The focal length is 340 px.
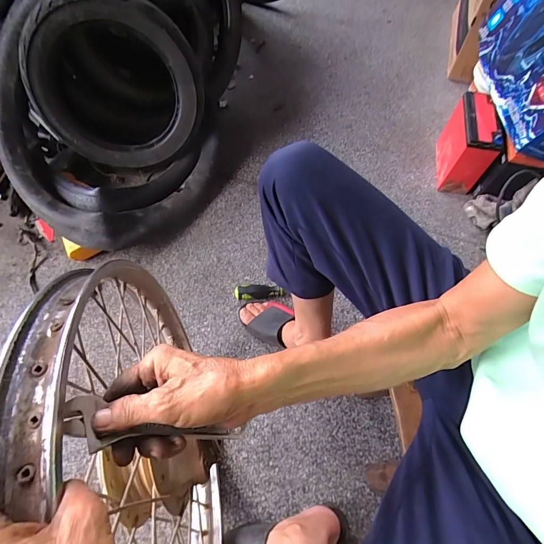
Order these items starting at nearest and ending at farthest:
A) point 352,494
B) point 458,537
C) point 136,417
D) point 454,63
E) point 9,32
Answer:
point 136,417 → point 458,537 → point 352,494 → point 9,32 → point 454,63

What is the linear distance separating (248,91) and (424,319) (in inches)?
42.37

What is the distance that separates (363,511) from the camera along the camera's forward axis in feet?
1.98

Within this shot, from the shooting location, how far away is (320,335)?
22.99 inches

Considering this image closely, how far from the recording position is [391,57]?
4.272 ft

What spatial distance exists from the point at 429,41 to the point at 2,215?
1.61 metres

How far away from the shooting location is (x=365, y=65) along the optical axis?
1251 millimetres

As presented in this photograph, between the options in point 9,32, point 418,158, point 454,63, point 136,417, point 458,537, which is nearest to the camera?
point 136,417

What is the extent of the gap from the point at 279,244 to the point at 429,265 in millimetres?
192

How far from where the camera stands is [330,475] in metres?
0.62

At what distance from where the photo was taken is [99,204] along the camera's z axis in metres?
0.78

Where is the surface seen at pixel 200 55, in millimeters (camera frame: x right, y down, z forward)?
(-191, -578, 899)

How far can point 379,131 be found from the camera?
106.9cm

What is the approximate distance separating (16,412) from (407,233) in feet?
1.37

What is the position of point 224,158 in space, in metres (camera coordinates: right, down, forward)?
(-0.144, -0.347, 1.028)

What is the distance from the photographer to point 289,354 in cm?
27.1

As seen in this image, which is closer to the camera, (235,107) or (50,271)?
(50,271)

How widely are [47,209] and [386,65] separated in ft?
4.07

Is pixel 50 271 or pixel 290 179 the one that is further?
pixel 50 271

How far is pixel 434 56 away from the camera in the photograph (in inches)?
51.23

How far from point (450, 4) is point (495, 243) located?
1783 millimetres

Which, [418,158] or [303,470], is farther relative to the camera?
[418,158]

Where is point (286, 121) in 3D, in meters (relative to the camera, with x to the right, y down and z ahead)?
(0.047, -0.481, 1.077)
